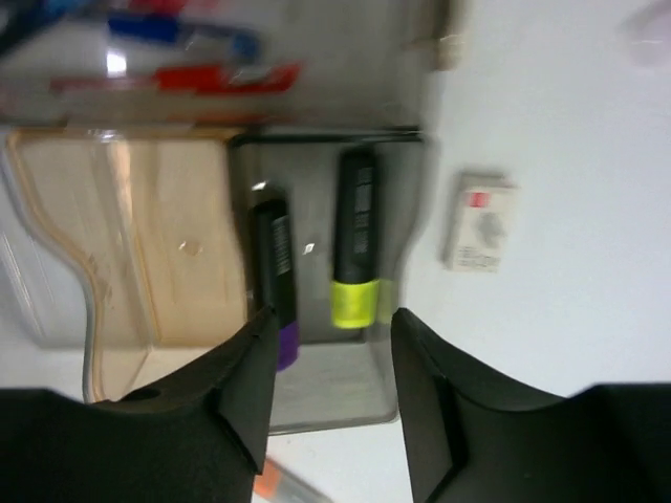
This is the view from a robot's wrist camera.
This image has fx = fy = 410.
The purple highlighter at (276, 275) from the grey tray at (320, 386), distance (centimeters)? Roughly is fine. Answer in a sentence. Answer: Going straight from the purple highlighter at (276, 275) to the grey tray at (320, 386) covers 8cm.
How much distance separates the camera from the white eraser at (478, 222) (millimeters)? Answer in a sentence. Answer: The distance between the lens and the white eraser at (478, 222) is 231mm.
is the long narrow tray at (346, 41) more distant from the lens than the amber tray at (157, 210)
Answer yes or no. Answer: no
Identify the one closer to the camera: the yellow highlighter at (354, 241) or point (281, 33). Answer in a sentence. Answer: Comparing the yellow highlighter at (354, 241) and point (281, 33), the smaller distance from the camera belongs to point (281, 33).
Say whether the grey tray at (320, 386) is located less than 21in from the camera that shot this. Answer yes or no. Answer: yes
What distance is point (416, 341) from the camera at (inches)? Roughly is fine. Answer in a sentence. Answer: The range from the camera to point (416, 341) is 4in.
